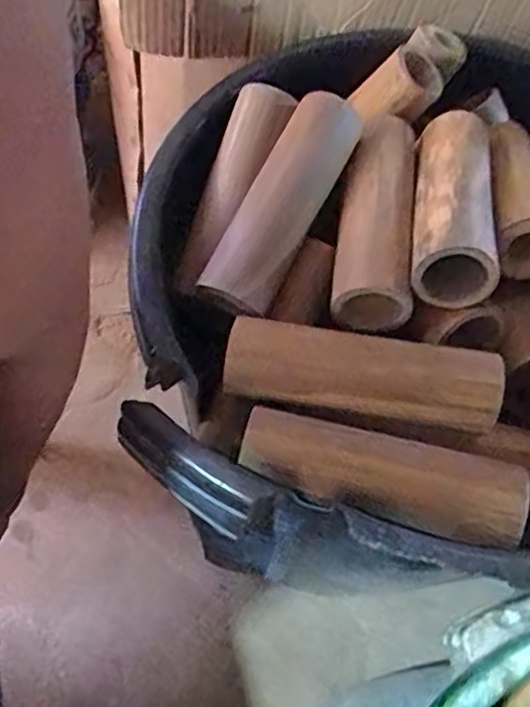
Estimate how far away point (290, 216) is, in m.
0.477
